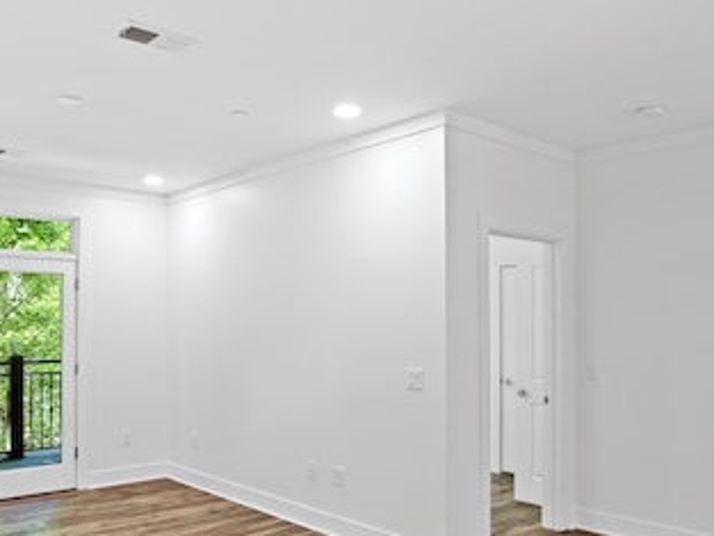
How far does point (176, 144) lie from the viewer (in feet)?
16.6

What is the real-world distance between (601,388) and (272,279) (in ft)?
8.52

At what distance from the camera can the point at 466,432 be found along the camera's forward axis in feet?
14.3

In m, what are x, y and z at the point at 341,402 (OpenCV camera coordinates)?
(-0.12, 0.97, 4.92)

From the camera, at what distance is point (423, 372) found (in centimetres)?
438

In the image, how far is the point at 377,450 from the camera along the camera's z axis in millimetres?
4619

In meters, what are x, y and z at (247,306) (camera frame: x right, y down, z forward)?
(-0.93, 0.34, 5.81)

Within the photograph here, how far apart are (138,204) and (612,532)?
16.3ft

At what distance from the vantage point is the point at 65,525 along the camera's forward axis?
16.1 ft

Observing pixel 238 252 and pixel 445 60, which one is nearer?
pixel 445 60

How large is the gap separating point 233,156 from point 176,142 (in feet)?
1.77

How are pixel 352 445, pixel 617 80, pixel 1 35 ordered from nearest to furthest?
pixel 1 35
pixel 617 80
pixel 352 445

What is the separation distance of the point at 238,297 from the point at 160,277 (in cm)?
129

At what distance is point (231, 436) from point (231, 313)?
1.07 metres

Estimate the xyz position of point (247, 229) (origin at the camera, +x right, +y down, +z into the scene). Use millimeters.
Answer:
(-935, -315, 5870)

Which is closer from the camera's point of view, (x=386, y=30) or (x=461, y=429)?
(x=386, y=30)

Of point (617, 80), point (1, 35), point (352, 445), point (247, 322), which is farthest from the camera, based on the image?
point (247, 322)

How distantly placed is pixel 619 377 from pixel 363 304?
192cm

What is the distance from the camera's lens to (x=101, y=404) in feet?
20.5

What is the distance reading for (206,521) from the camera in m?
5.12

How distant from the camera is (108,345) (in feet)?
20.9

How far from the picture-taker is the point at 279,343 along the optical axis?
5.46 m

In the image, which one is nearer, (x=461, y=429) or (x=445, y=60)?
(x=445, y=60)
